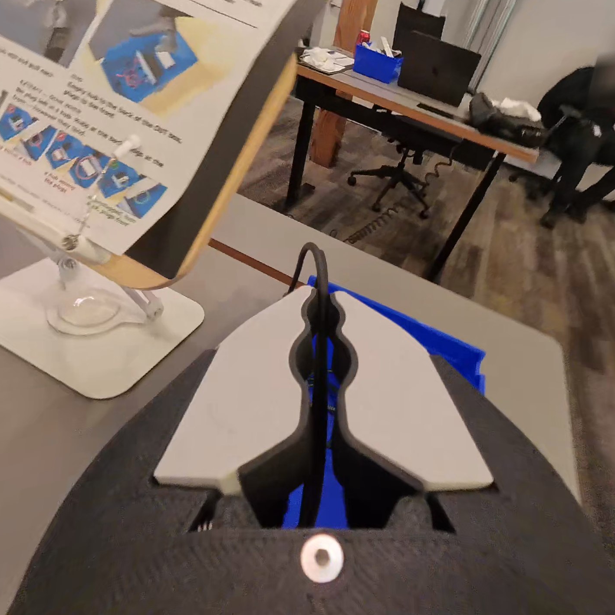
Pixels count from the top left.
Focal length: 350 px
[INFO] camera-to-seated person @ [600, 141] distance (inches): 110.2
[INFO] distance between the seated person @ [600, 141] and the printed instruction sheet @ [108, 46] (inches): 149.1
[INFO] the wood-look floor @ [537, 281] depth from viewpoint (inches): 89.9
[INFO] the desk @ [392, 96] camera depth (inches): 59.0
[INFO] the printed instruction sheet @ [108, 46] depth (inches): 11.5
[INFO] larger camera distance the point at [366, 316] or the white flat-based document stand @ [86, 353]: white flat-based document stand @ [86, 353]
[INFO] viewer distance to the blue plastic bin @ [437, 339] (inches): 15.1
